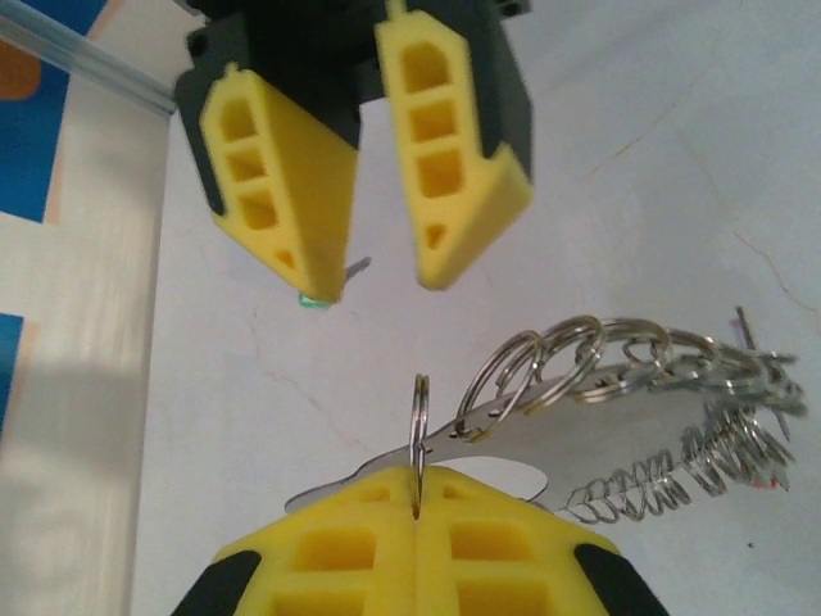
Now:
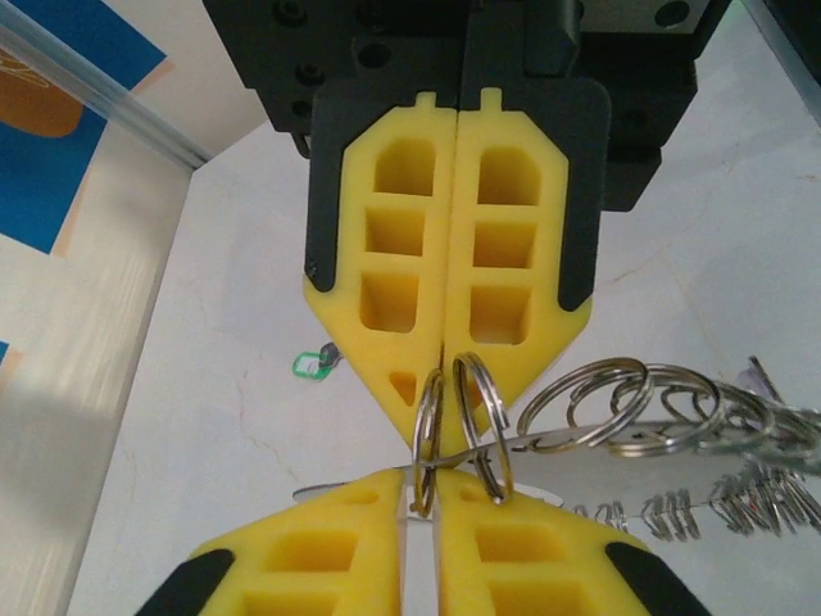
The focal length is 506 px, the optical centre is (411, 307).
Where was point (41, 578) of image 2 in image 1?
[106, 525]
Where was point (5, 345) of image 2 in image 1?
[21, 319]
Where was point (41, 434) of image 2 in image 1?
[75, 398]
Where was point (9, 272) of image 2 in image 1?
[7, 247]
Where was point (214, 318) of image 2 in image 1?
[217, 263]
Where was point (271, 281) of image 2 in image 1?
hidden
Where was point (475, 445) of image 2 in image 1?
moved
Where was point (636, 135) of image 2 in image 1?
moved
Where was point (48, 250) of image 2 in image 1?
[40, 219]
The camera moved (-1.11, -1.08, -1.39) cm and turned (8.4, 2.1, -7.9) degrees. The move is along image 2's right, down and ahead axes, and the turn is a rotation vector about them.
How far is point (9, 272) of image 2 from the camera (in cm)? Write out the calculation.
Same point in image 1: (7, 247)
Lens distortion: small
With the camera's turn undone = (7, 247) rotated by (-8.4, -2.1, 7.9) degrees = (-11, 264)
Parallax in x = -11 − 9 = -20 px
Pixels from centre = -11 − 411 = -422 px
Depth = (focal length × move right − pixels from centre × move ahead) / parallax = (506 × (-1.11) − (-422) × (-1.39)) / (-20) = (-561.66 − 586.58) / (-20) = -1148.24 / (-20) = 57.4 cm
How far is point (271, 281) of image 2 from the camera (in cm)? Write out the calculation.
Same point in image 1: hidden, so can't triangulate
Depth by eye ≈ 53.6 cm
